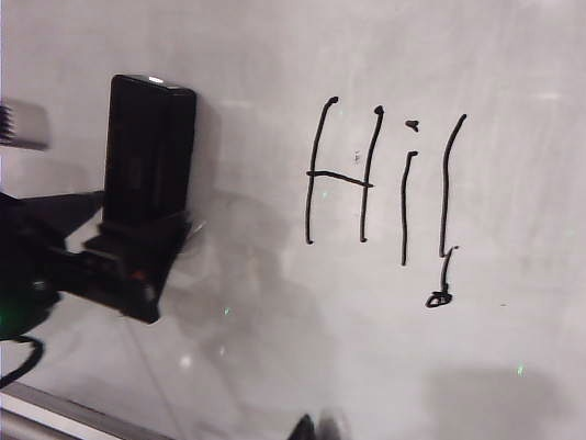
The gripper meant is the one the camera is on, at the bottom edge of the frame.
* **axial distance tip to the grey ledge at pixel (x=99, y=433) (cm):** 22
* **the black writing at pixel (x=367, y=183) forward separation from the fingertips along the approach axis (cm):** 22
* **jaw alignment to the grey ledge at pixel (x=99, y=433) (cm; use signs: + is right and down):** (-23, 30)
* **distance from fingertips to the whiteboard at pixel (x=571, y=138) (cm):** 23
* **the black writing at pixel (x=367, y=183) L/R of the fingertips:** right
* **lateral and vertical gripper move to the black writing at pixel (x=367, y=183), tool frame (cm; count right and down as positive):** (1, 5)
